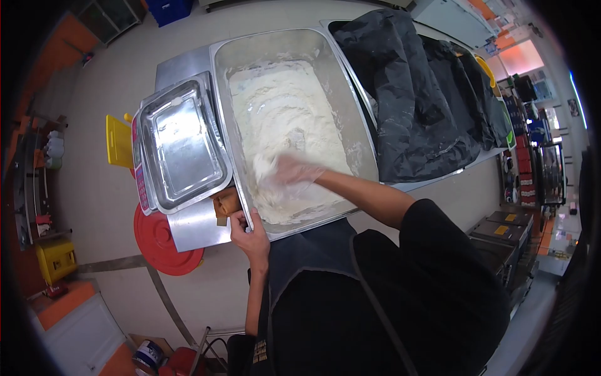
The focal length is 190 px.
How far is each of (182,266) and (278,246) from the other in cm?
82.9

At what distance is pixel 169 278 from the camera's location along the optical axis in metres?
1.214

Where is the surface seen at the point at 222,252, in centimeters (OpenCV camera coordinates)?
(-56.6, 42.0, 127.4)

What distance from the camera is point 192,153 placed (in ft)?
1.285

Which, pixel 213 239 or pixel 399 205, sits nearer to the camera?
pixel 399 205

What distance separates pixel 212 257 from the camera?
50.00 inches

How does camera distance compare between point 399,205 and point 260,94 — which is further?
point 260,94

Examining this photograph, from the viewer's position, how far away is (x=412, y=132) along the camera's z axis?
1.621 ft

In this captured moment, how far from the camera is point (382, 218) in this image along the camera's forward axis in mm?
343

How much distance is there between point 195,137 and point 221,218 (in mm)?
235

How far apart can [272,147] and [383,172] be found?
304mm

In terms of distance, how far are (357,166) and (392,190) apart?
0.189 meters

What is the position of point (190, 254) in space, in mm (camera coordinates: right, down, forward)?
(-598, 326, 891)

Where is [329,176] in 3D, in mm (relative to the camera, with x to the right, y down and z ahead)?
(56, -35, 363)

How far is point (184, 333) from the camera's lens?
1257 mm

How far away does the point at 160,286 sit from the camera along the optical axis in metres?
1.222

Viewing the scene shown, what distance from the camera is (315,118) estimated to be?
54.0cm

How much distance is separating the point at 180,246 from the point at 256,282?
302mm

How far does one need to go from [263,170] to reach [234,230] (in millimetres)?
145

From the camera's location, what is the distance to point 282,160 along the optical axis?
405 millimetres
